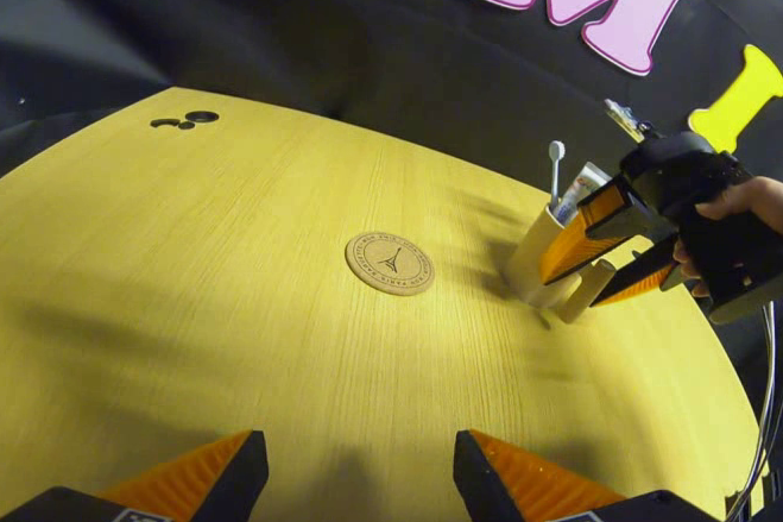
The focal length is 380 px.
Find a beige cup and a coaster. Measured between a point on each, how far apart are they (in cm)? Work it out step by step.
Beige cup: at (523, 276), depth ~ 38.0 cm
Coaster: at (391, 264), depth ~ 36.1 cm
Offset in the image plane ~ 14.3 cm
Depth offset = 38.0 - 36.1 = 1.9 cm
Total distance = sqrt(offset in the image plane**2 + depth offset**2) = sqrt(14.3**2 + 1.9**2) = 14.4 cm
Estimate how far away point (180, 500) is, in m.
0.084
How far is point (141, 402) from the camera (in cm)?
18.7
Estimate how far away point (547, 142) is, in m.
0.584
